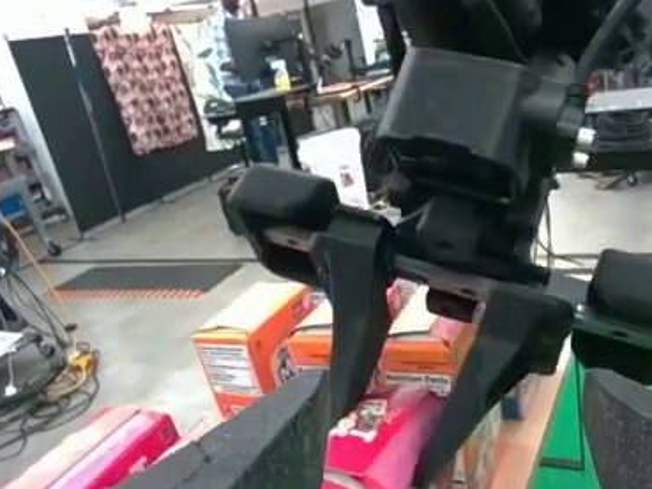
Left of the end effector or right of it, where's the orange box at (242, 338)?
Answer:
Left
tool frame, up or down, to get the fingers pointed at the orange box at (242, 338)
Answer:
Down
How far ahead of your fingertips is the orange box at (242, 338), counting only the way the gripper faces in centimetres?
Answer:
20.4 centimetres
